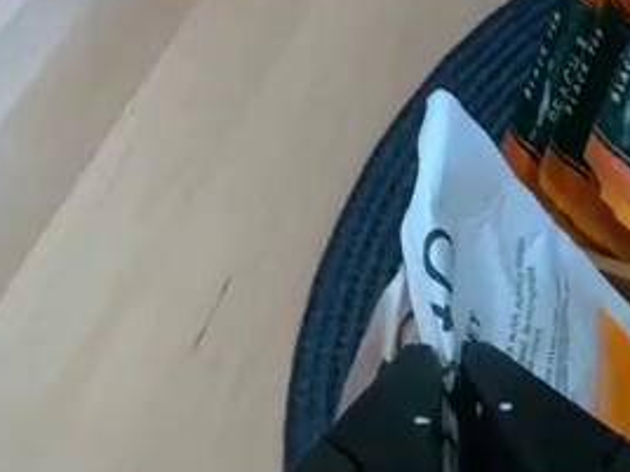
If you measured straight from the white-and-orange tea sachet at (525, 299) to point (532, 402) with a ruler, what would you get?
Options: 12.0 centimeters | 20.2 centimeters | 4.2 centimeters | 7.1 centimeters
4.2 centimeters
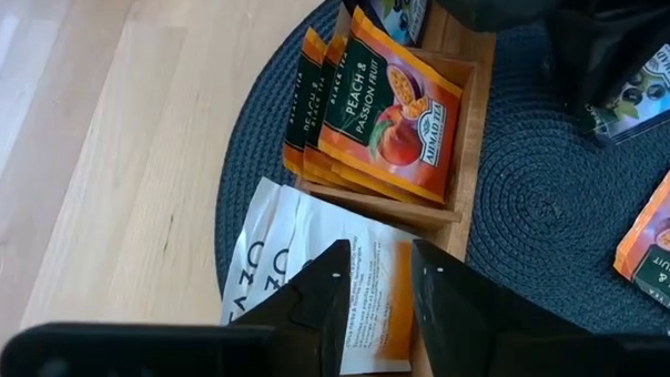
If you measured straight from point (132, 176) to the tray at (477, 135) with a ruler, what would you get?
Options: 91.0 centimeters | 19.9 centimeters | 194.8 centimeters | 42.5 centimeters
19.9 centimeters
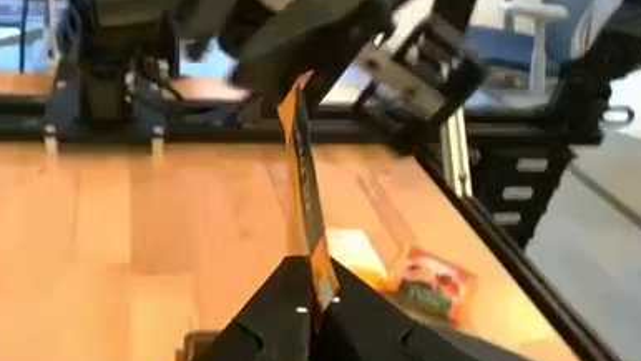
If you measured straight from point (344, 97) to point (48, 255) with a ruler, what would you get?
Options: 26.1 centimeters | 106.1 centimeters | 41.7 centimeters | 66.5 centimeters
41.7 centimeters
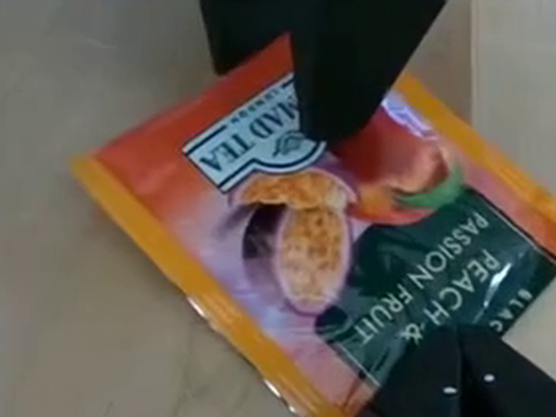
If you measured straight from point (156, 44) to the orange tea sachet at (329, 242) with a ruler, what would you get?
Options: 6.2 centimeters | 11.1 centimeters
6.2 centimeters
